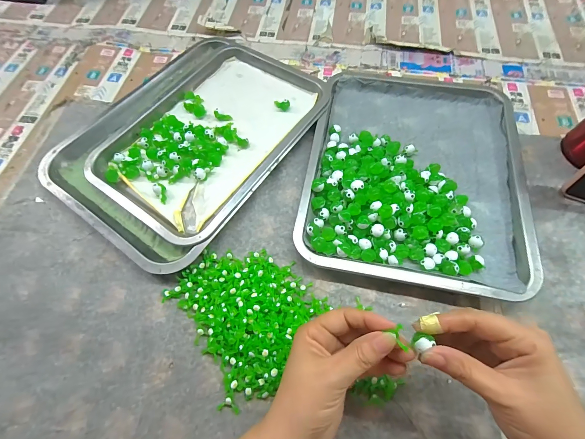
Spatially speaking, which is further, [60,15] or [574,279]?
[60,15]

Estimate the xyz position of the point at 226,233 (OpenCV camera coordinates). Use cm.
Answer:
(-8.1, 1.7, 34.1)

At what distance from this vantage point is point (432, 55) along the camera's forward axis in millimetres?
468

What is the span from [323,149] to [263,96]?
13.9 cm

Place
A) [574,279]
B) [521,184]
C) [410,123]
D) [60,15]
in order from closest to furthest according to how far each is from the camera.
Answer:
1. [574,279]
2. [521,184]
3. [410,123]
4. [60,15]

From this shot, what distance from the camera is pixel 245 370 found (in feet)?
0.889

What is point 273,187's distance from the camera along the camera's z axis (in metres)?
0.369

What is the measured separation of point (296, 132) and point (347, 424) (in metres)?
0.336

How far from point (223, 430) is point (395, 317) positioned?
198mm

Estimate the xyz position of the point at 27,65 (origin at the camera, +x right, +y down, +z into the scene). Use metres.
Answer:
(-0.456, -0.266, 0.481)

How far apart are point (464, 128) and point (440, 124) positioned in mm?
33

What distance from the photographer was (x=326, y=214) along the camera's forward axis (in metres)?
0.332

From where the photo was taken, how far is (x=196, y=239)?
31.7 cm

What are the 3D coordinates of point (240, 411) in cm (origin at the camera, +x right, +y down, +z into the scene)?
(-4.8, 18.0, 26.2)

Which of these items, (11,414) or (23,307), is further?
(23,307)

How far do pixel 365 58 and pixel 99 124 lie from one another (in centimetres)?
42.8

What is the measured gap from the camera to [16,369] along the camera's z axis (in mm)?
280

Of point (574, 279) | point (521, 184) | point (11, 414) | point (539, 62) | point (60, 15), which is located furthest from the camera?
point (60, 15)

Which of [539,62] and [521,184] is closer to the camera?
[521,184]

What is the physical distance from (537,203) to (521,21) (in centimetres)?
38.3

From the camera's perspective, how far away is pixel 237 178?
380 millimetres

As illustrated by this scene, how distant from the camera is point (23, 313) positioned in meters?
0.307

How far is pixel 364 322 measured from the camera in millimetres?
213
